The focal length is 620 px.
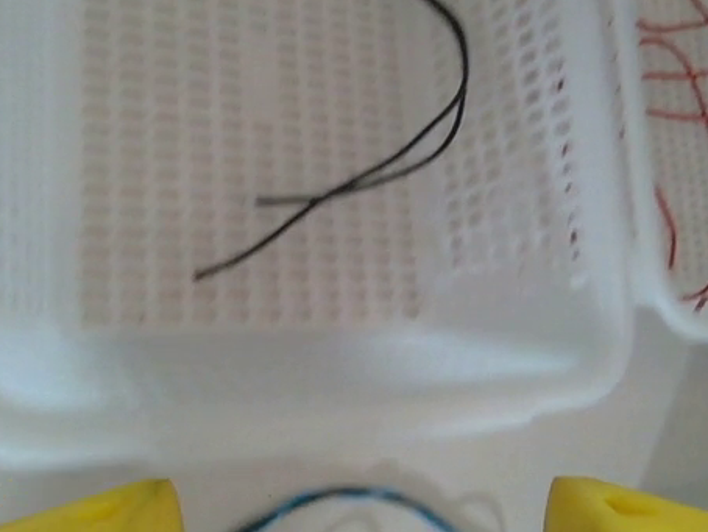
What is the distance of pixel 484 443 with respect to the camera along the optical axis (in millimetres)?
343

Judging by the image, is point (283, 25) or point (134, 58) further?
point (283, 25)

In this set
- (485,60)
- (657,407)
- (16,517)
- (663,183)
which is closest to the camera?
(16,517)

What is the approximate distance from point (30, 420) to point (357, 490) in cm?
18.3

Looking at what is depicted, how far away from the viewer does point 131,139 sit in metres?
0.28

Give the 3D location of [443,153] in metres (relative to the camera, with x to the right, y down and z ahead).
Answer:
(0.050, -0.063, 0.345)

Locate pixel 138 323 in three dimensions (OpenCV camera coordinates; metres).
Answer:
(-0.096, 0.026, 0.272)

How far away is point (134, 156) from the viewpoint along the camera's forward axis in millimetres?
284

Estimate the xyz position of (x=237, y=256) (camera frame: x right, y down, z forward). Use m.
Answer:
(-0.056, -0.004, 0.296)

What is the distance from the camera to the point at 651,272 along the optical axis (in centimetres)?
27.5

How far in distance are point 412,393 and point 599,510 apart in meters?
0.14

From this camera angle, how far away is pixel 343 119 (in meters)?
0.34

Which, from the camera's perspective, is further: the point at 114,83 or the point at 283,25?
the point at 283,25

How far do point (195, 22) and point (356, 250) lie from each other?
0.14m

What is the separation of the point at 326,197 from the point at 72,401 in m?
0.18

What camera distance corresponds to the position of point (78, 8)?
0.933 ft

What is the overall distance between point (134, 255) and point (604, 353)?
0.21 m

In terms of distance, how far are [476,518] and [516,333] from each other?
113 millimetres

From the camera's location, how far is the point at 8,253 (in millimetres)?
212

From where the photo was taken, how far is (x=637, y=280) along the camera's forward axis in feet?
0.91

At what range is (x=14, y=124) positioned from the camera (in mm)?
241

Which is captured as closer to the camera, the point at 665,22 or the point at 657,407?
the point at 657,407

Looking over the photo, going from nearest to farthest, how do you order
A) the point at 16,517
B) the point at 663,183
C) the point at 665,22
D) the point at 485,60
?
1. the point at 16,517
2. the point at 485,60
3. the point at 663,183
4. the point at 665,22
